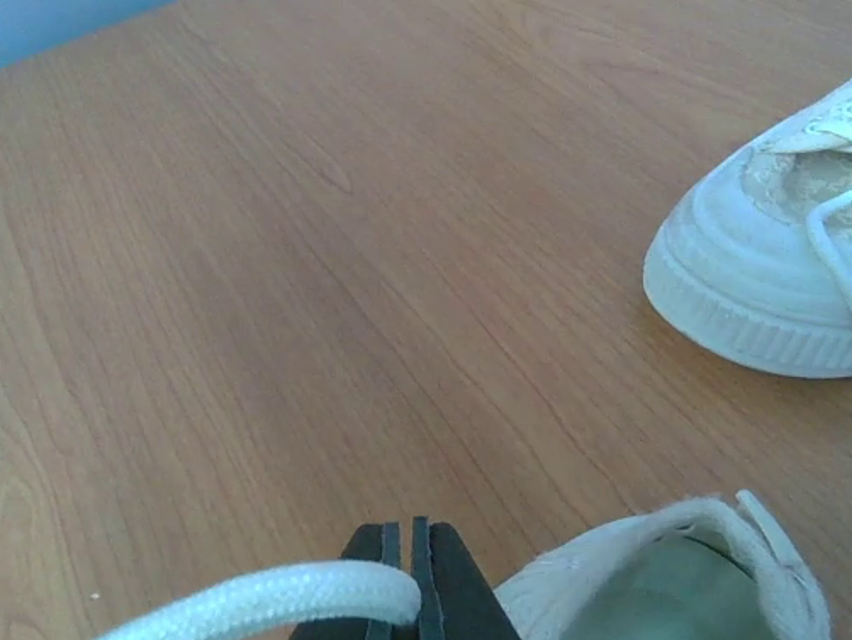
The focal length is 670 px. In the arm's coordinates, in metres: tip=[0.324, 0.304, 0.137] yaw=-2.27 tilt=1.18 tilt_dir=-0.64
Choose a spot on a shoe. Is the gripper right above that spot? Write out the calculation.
Shoe: pixel (679, 618)
Going straight down, the gripper lands at: (403, 560)
Error right in the image ≈ 0.056 m
Error up in the image ≈ 0.016 m (as if seen from straight overhead; perspective puts the point's pixel below the landing spot)
Image right, in the arm's axes = (cos(yaw), sin(yaw)) = (cos(-2.27), sin(-2.27)) = (-0.644, -0.765)
Image up, in the arm's axes = (-sin(yaw), cos(yaw)) = (0.765, -0.644)
Move = error right · image right + error up · image up = 0.056 · (-0.644, -0.765) + 0.016 · (0.765, -0.644) = (-0.024, -0.053) m
New position = tip + move = (0.324, 0.304) + (-0.024, -0.053) = (0.300, 0.251) m
Distance to move = √((-0.024)² + (-0.053)²) = 0.058 m
Lined up (within 0.02 m)? 0.058 ≥ 0.02, so no
